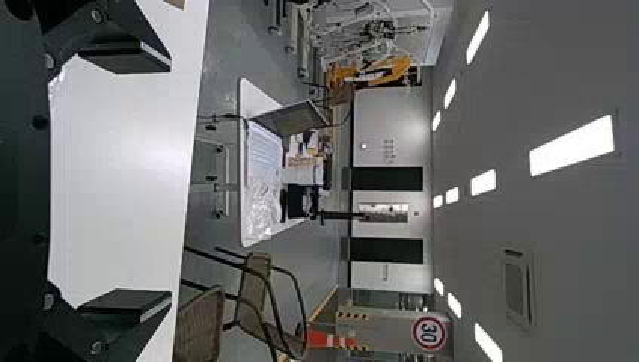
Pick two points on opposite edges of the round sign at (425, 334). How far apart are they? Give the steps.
Physical size ≈ 42.4 cm
Endpoints: (413, 334), (445, 334)
Size in the image = 445 - 413 = 32 px
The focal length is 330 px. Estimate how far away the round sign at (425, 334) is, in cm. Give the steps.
Depth = focal length * physical size / size in the image = 330 * 42.4 / 32 = 437.2 cm
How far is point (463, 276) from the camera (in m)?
6.26
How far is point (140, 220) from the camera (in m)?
0.52
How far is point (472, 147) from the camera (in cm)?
581.7
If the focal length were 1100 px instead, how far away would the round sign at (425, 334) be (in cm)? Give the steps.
Depth = focal length * physical size / size in the image = 1100 * 42.4 / 32 = 1457.5 cm
